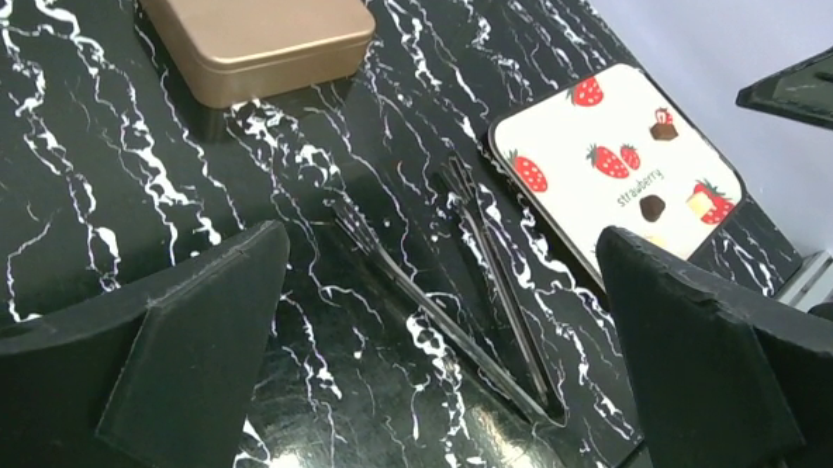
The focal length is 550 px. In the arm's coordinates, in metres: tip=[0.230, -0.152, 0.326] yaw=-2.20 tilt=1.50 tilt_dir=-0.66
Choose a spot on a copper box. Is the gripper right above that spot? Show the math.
Copper box: at (252, 9)
Going straight down, the gripper lands at: (267, 436)
Gap right in the image ≈ -0.093 m
Gap up in the image ≈ 0.343 m
Image right, in the arm's axes = (cos(yaw), sin(yaw)) = (cos(-2.20), sin(-2.20)) = (-0.589, -0.808)
Image up, in the arm's axes = (-sin(yaw), cos(yaw)) = (0.808, -0.589)
Move = gap right × image right + gap up × image up = -0.093 × (-0.589, -0.808) + 0.343 × (0.808, -0.589) = (0.332, -0.127) m
New position = tip + move = (0.230, -0.152) + (0.332, -0.127) = (0.562, -0.279) m
Distance to move = √(0.332² + (-0.127)²) = 0.355 m
Lined up (within 0.02 m)? 0.355 ≥ 0.02, so no
